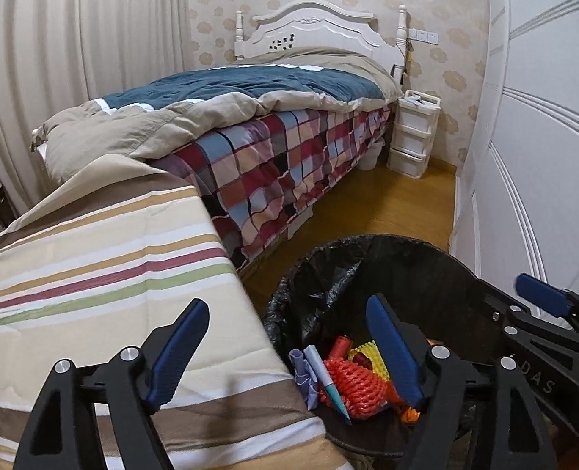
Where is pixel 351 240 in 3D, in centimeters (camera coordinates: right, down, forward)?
(8.0, 0.7, 32.7)

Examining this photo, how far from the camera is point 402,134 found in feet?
5.04

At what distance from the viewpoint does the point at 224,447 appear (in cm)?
9.8

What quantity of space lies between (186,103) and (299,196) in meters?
0.48

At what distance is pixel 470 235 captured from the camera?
0.80 metres

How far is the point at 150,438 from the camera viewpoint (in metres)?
0.04

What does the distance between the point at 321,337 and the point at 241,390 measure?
0.633 ft

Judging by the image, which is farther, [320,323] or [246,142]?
[246,142]

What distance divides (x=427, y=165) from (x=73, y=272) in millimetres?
2116

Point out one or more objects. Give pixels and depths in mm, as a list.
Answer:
- crumpled lilac paper (304, 377): 241 mm
- striped cloth (84, 270): 187 mm
- black bag (304, 288): 290 mm

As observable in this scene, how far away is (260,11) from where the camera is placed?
1723 millimetres

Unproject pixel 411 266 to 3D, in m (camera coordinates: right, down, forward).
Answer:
(0.167, 0.043, 0.326)

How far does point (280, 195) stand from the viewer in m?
0.73

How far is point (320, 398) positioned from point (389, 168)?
5.815ft

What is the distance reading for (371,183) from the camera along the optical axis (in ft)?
5.17

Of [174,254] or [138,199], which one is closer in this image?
[174,254]

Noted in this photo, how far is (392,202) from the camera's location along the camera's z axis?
1.43m

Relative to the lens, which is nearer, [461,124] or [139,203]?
[139,203]
